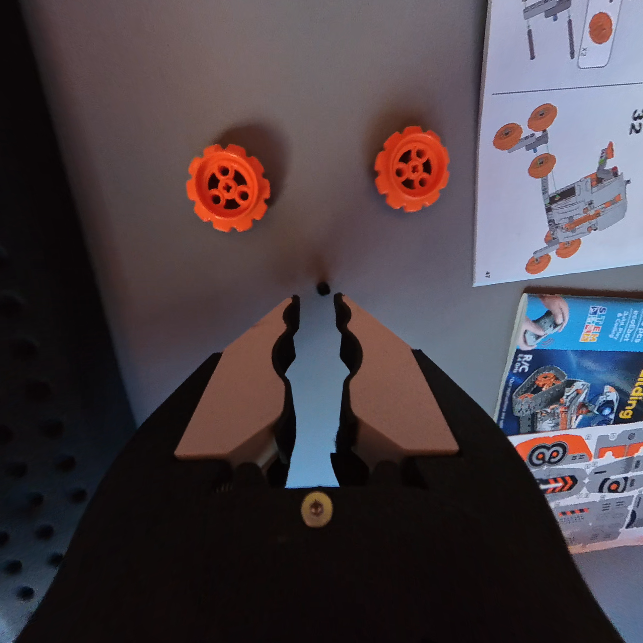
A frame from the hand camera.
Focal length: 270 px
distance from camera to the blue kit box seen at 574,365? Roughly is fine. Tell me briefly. 7 inches from the camera.
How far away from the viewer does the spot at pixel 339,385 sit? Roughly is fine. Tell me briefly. About 7 inches from the camera.
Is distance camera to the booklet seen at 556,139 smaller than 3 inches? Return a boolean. False
